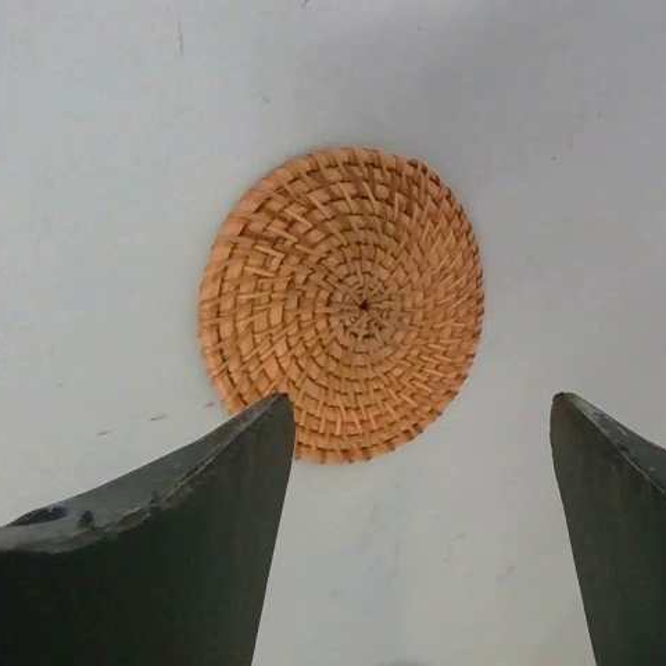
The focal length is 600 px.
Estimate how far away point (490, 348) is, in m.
0.245
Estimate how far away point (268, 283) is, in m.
0.183
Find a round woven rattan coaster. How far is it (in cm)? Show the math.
Pixel: (342, 308)
Opposite edges: (340, 149), (340, 461)
Size in pixels = 461 - 149 = 312 px
Actual size: about 10.5 cm
Depth = focal length * actual size / size in pixels = 600 * 10.5 / 312 = 20.2 cm
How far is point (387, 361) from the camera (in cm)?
21.3
